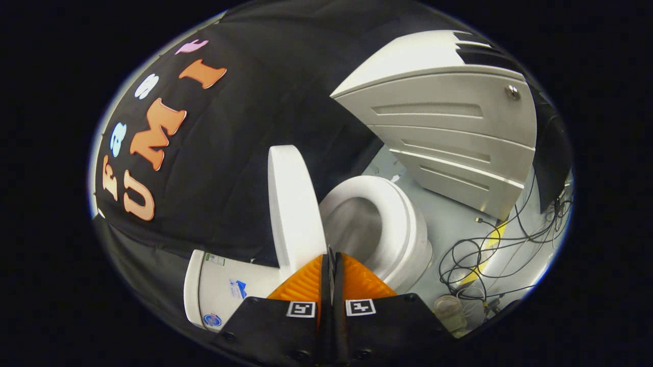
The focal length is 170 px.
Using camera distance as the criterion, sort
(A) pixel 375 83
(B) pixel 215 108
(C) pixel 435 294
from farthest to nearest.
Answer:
1. (B) pixel 215 108
2. (C) pixel 435 294
3. (A) pixel 375 83

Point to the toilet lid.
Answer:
[293, 204]

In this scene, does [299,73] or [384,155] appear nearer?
[299,73]

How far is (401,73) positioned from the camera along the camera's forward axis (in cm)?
16.0

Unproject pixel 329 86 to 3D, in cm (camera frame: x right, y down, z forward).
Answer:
(-1.3, -71.6, 82.6)

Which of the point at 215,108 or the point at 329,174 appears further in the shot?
the point at 329,174

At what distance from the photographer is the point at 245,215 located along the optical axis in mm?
983

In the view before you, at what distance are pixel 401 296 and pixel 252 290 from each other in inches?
19.02

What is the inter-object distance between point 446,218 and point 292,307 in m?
0.704

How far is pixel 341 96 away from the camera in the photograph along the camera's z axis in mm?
317

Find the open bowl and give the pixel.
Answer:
(393,214)

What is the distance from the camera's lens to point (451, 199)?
57.8 cm

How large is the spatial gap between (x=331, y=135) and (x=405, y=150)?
25.93 inches

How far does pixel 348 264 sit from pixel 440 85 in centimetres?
25.9

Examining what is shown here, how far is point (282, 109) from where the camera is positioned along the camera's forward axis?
2.618 feet

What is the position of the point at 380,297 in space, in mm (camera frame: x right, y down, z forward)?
(29, 72, 75)

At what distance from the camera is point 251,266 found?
47.1cm

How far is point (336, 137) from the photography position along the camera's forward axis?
3.362 feet

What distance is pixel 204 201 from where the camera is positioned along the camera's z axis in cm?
80.5
